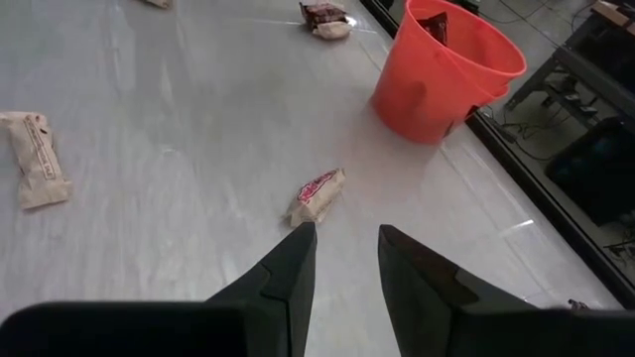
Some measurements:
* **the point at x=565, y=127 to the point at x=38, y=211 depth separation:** 248.3 centimeters
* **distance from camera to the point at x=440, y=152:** 39.0 centimeters
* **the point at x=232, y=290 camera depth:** 6.2 centimeters
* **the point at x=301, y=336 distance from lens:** 7.4 centimeters
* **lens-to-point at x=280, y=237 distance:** 25.0 centimeters
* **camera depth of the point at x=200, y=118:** 29.7 centimeters
